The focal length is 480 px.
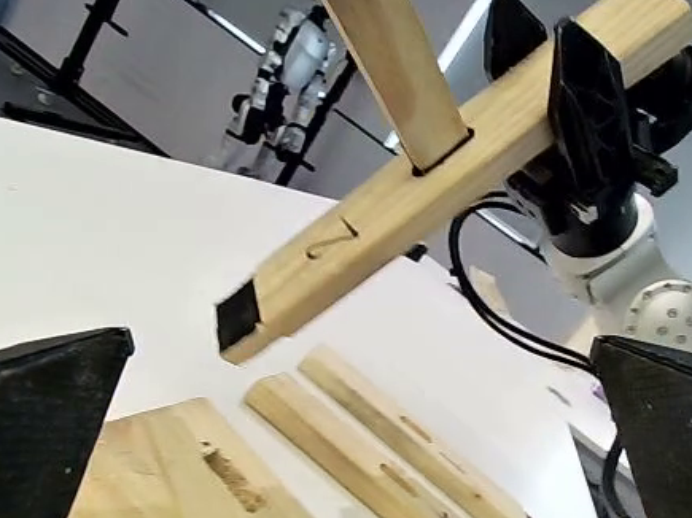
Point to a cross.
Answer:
(415, 189)

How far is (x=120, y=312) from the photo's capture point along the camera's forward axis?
1.107 feet

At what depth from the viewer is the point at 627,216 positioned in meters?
0.288

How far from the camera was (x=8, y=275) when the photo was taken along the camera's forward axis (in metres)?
0.305

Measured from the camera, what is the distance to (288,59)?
2.049 m

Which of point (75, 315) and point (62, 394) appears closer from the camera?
point (62, 394)

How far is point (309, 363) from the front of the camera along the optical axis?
1.366 ft

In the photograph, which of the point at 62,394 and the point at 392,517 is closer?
the point at 62,394

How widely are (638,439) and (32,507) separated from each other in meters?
0.096

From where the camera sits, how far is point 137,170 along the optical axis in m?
0.596

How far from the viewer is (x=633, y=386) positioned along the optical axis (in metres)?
0.081

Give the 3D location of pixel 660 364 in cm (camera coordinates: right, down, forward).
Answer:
(5.1, 1.7, 7.4)

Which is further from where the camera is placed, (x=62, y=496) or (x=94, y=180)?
(x=94, y=180)

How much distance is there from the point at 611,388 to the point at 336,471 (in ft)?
0.834

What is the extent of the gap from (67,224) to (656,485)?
42.4 centimetres

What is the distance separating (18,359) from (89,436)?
0.076ft

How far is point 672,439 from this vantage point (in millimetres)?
69

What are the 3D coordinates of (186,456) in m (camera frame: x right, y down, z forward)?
(-0.073, 0.092, 0.221)
